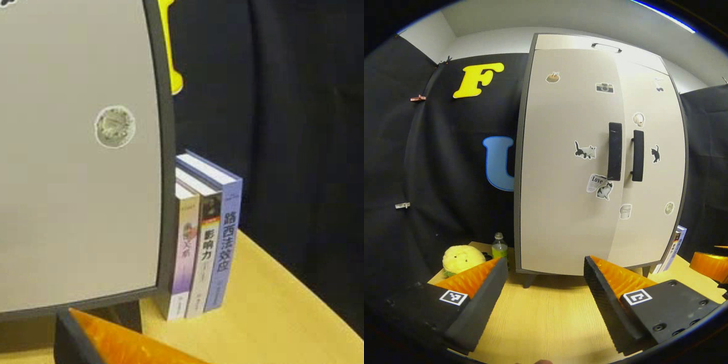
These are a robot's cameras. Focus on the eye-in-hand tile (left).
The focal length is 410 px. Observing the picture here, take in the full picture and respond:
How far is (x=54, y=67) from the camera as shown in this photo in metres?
0.35

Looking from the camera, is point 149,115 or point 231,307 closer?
point 149,115

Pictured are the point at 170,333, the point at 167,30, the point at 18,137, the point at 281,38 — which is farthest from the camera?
the point at 281,38

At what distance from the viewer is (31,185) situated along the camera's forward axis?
38.7 cm

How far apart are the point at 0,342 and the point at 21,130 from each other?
388mm

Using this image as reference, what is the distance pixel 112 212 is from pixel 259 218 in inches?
35.65

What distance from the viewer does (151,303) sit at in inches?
26.02

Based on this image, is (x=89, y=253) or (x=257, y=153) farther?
(x=257, y=153)

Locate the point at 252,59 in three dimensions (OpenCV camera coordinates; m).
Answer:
(0.236, -0.369, 1.113)

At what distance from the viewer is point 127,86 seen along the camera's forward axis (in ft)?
1.31

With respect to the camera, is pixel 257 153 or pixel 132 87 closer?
pixel 132 87

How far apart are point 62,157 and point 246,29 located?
0.88 m

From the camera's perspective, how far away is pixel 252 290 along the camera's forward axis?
713mm

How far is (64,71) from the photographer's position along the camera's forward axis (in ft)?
1.19

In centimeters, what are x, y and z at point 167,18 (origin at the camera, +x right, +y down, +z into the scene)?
(0.0, -43.3, 91.3)

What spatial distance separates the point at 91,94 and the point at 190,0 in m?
0.70

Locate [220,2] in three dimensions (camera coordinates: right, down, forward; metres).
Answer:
(0.156, -0.510, 0.997)

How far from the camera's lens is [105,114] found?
15.64 inches

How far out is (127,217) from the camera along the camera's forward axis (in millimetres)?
456

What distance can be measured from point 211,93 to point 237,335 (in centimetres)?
68.9

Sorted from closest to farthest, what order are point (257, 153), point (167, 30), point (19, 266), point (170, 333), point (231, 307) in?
point (19, 266) < point (170, 333) < point (231, 307) < point (167, 30) < point (257, 153)

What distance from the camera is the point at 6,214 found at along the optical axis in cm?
38.7

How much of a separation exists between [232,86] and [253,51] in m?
0.14
